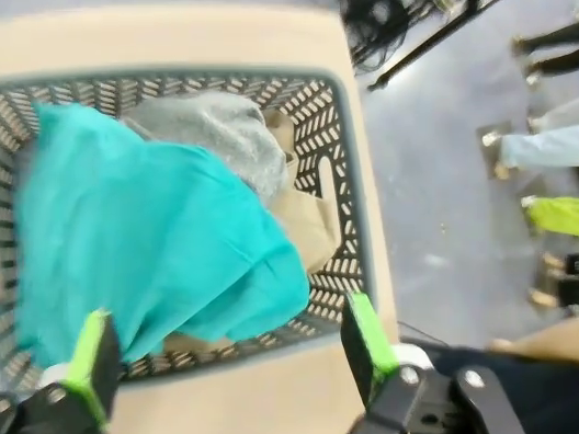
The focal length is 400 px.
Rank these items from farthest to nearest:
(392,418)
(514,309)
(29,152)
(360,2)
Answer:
1. (514,309)
2. (360,2)
3. (29,152)
4. (392,418)

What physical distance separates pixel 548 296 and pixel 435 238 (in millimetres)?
938

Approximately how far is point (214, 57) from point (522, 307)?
214.8 centimetres

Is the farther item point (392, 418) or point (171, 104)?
point (171, 104)

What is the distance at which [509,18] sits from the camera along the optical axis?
2162 millimetres

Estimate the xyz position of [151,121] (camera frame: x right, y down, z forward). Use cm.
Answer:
(-9.9, -6.8, 27.0)

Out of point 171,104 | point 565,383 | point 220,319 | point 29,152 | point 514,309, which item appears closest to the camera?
point 220,319

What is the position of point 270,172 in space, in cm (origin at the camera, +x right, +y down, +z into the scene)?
(-1.2, -2.8, 24.8)

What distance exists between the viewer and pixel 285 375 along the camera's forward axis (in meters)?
0.417

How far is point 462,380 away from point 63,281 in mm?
223

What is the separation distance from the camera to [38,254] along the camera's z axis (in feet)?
0.734

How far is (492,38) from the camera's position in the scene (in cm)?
204.1

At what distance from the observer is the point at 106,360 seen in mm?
107

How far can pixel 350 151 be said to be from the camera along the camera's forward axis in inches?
12.60

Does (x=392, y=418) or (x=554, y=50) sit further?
(x=554, y=50)

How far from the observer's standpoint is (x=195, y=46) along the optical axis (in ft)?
1.334

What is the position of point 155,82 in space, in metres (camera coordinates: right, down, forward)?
(-0.103, -0.101, 0.279)

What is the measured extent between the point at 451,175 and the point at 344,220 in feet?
5.202

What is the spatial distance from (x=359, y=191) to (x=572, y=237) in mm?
2627

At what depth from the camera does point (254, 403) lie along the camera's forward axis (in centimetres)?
40.0

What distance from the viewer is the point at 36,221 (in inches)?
8.86

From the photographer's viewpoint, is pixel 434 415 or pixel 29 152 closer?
pixel 434 415

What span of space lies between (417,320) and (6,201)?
158.9 cm
